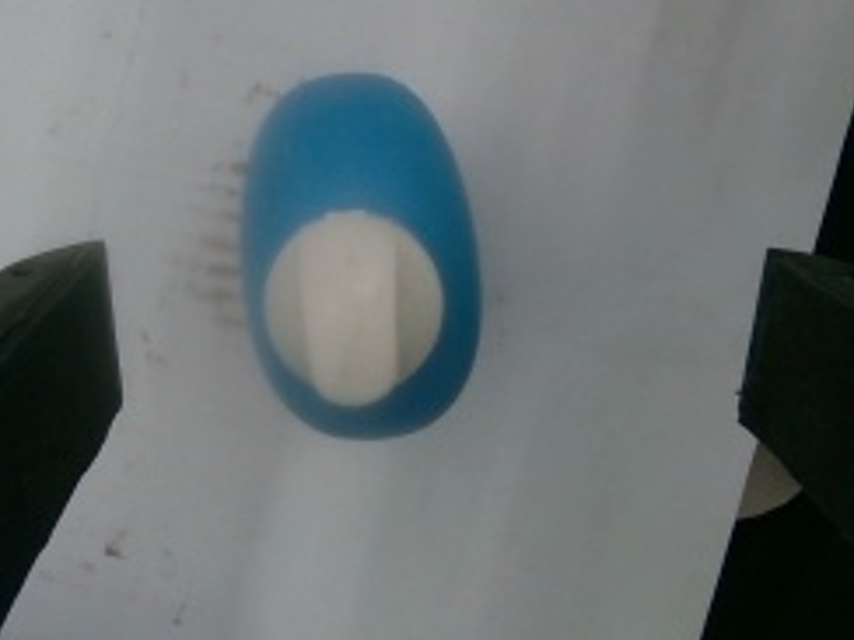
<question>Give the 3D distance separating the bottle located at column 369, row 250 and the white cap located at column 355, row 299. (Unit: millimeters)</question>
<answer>9</answer>
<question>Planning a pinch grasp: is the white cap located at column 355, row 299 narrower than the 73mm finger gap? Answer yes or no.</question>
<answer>Yes</answer>
